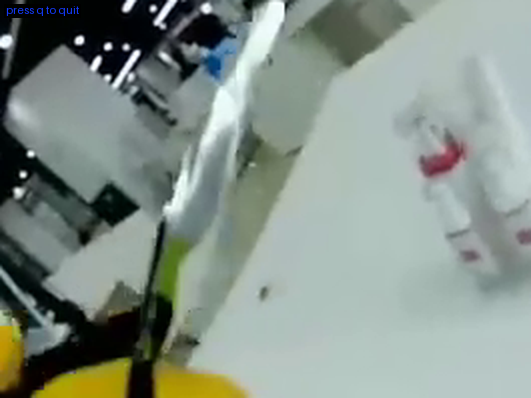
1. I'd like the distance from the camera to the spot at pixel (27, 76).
13.7ft
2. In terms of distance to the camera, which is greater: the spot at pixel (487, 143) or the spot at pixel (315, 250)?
The spot at pixel (315, 250)
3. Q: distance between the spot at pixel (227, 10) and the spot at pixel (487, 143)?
17.0ft
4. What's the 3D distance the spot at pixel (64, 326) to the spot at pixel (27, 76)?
15.1ft
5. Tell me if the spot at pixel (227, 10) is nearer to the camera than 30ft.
Yes
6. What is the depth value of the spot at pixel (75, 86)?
14.4ft
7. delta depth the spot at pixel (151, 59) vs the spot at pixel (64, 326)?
13.2ft
